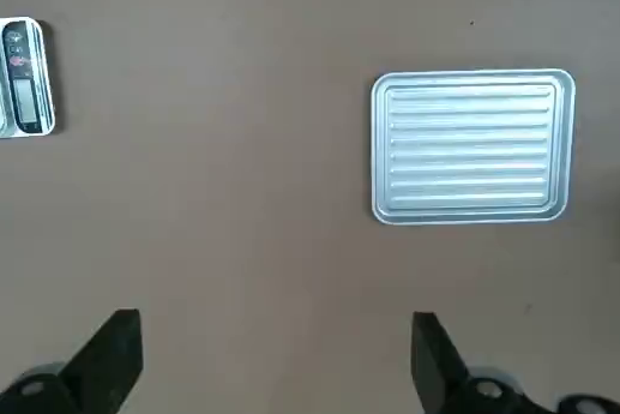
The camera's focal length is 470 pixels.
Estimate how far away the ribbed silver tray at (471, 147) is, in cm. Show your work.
True span ≈ 25.7 cm
Edge pixels: (372, 147), (570, 147)
Apparent span = 570 - 372 = 198 px
Depth = focal length * true span / apparent span = 470 * 25.7 / 198 = 61.0 cm
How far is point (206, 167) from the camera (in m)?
0.62
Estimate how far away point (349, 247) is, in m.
0.64
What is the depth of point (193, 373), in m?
0.67
